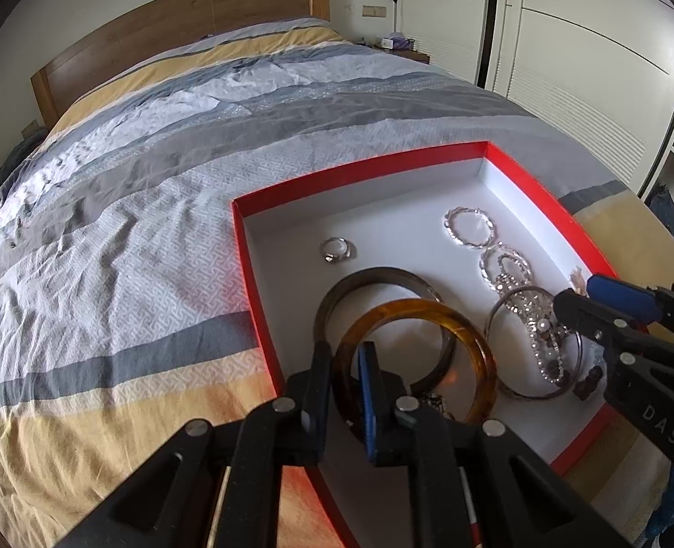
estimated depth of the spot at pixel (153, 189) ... 242 millimetres.
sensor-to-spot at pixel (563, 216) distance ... 149 millimetres.
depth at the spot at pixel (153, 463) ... 48 millimetres.
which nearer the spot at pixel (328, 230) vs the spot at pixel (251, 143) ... The spot at pixel (328, 230).
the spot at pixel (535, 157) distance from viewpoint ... 251 millimetres.
